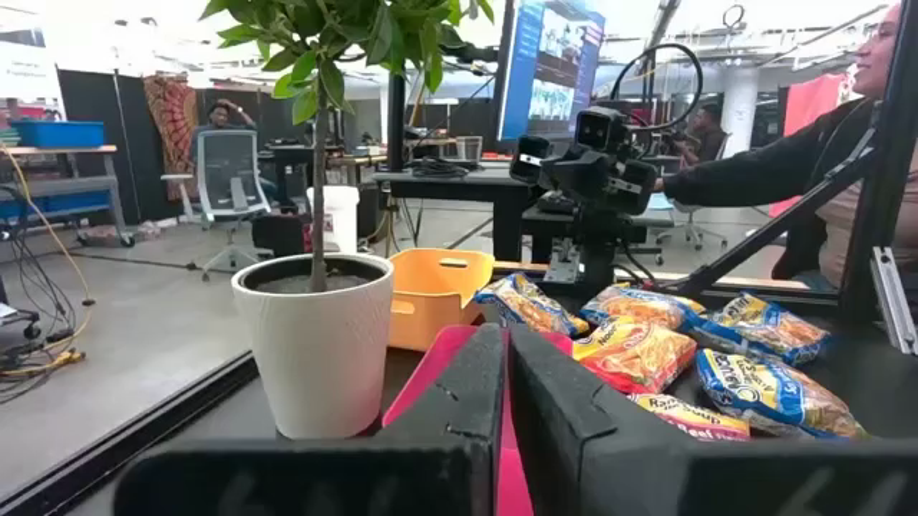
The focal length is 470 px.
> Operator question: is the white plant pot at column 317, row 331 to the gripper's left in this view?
yes
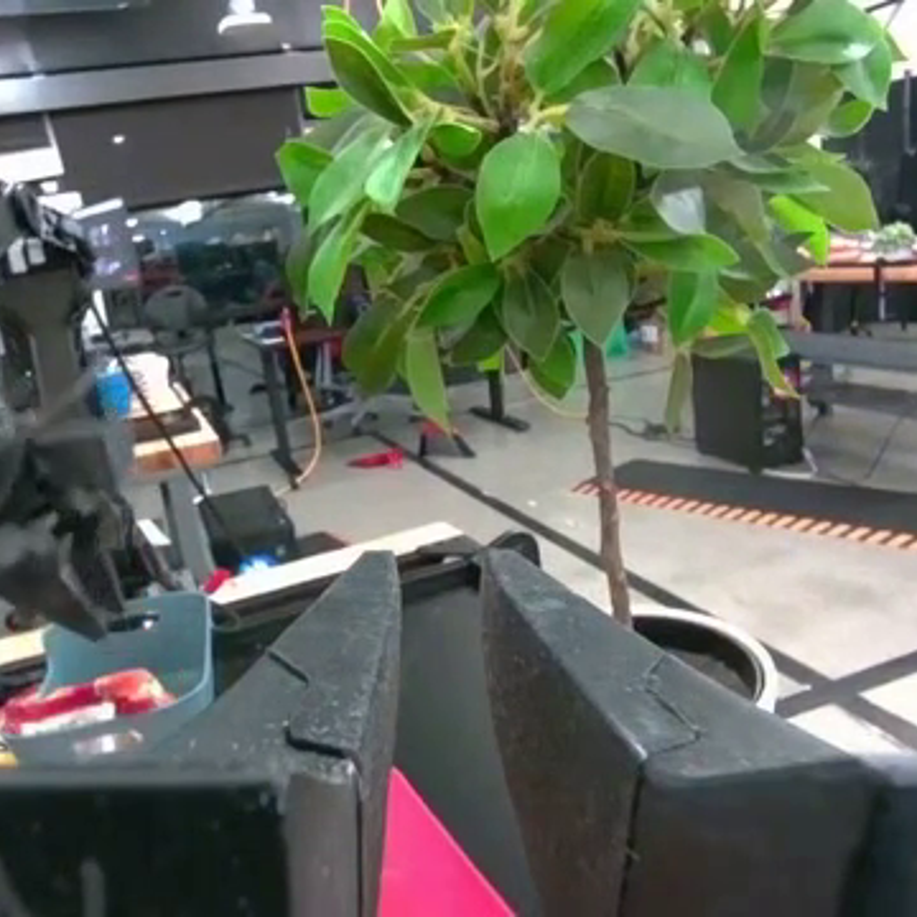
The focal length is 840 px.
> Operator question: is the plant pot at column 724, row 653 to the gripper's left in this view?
no
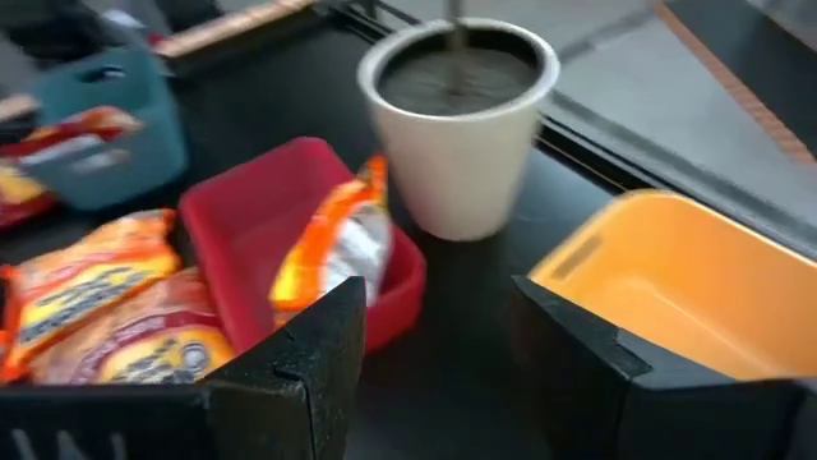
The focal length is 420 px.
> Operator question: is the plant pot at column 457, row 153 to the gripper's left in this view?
no
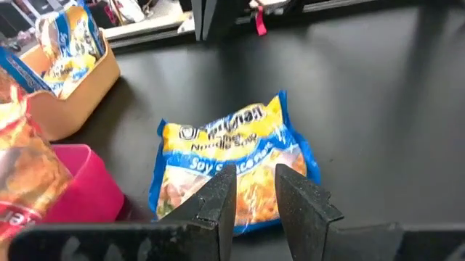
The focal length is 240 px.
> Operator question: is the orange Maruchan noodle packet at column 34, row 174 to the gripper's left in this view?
yes
